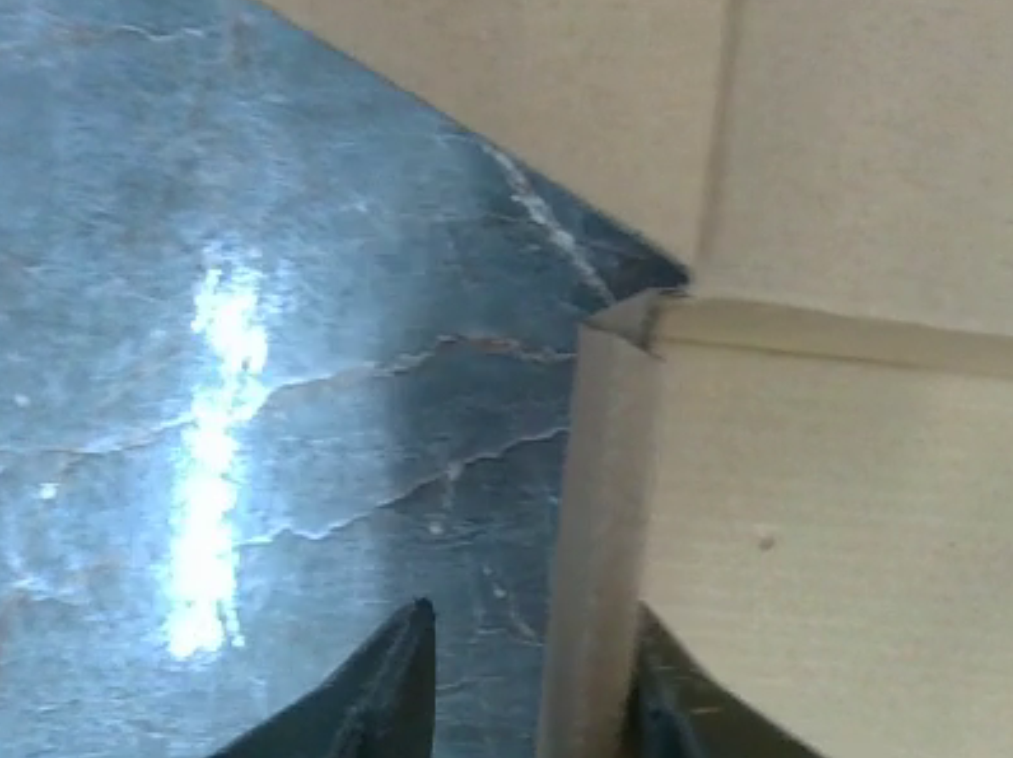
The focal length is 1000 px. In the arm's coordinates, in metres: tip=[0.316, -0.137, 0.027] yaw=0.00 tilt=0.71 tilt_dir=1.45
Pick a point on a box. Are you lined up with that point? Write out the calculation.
Box: pixel (960, 466)
Where the gripper would land if lowered vertically: (510, 596)
Gap right in the image ~ 0.073 m
Gap up in the image ~ 0.022 m
Image right, in the arm's axes = (cos(yaw), sin(yaw)) = (cos(0.00), sin(0.00)) = (1.000, 0.000)
Image up, in the arm's axes = (-sin(yaw), cos(yaw)) = (0.000, 1.000)
Move = gap right * image right + gap up * image up = 0.073 * (1.000, 0.000) + 0.022 * (0.000, 1.000) = (0.073, 0.022) m
Goal = tip + move = (0.316, -0.137) + (0.073, 0.022) = (0.389, -0.115) m
Distance to move = sqrt(0.073**2 + 0.022**2) = 0.076 m
Lined up (within 0.02 m)? 0.076 >= 0.02, so no
